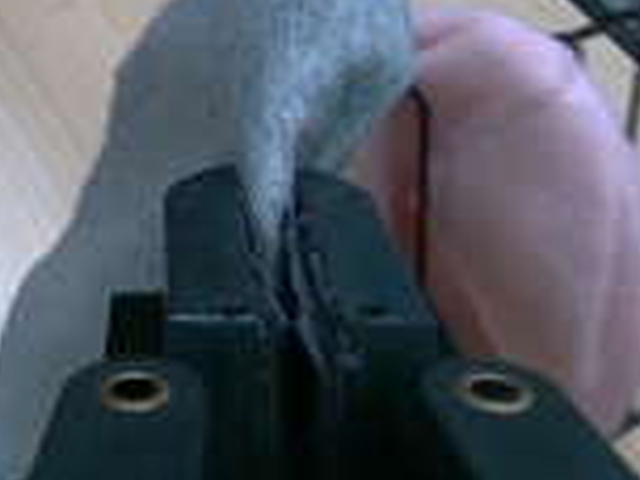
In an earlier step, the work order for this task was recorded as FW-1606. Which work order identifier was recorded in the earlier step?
Work order FW-1606.

How far into the scene is pixel (69, 166), counting from the camera? Tell me briefly.
Roughly 43.5 cm from the viewpoint.

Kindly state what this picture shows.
The picture shows a dark two-jaw gripper pinching grey fabric beside a soft pink item on a light, wood-like surface.

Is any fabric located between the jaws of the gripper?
Yes, a portion of fabric is located between the jaws.

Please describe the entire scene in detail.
A dark gripper with two jaws extends from the bottom of the image and holds a fold of grey fabric between its tips. A soft pink item lies to the right, with a thin black cord running beside it. The surface beneath them is light and resembles wood.

